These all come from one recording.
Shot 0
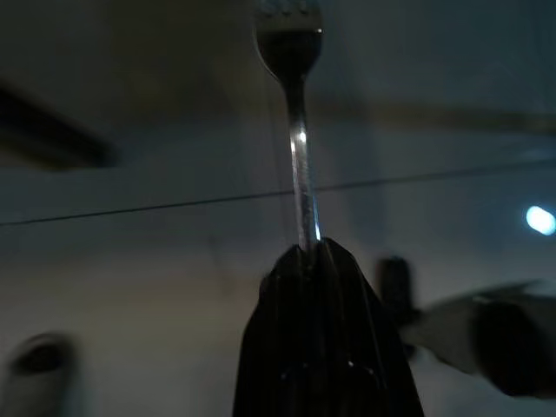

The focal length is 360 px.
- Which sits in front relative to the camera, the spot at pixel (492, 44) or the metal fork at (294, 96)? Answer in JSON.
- {"estimate": "metal fork at (294, 96)"}
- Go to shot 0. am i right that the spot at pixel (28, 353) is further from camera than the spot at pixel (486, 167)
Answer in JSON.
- {"estimate": false}
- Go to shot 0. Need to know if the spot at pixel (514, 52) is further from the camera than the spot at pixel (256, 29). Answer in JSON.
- {"estimate": true}
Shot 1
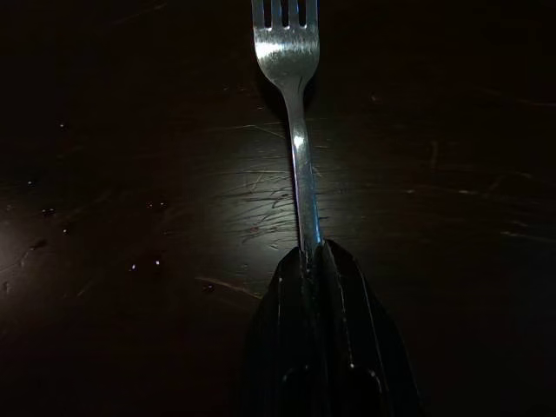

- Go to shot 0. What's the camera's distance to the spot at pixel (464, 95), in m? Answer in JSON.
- {"estimate_m": 0.761}
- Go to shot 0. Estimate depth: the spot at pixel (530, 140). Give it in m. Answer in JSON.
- {"estimate_m": 0.768}
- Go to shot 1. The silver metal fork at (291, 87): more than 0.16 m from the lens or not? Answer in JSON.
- {"estimate": false}
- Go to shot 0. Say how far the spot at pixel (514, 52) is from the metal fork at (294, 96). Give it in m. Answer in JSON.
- {"estimate_m": 0.889}
